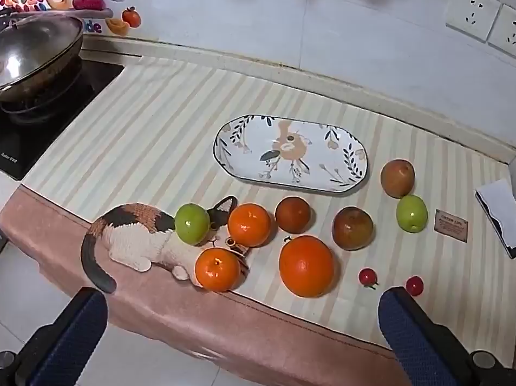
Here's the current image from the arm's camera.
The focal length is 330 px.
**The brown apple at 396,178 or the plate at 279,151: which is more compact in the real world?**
brown apple

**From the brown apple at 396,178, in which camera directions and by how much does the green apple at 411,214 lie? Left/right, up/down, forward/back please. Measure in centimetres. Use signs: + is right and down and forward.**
[1.3, 6.0, -3.3]

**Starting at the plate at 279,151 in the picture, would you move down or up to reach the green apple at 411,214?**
down

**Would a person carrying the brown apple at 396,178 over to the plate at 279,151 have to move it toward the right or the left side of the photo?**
left

